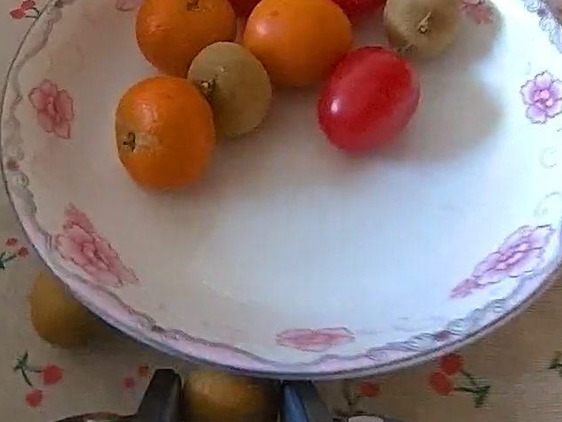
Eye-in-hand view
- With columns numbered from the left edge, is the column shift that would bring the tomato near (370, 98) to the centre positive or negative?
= negative
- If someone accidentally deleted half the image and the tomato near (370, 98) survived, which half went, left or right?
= left
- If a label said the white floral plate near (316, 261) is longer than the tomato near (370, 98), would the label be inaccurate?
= no
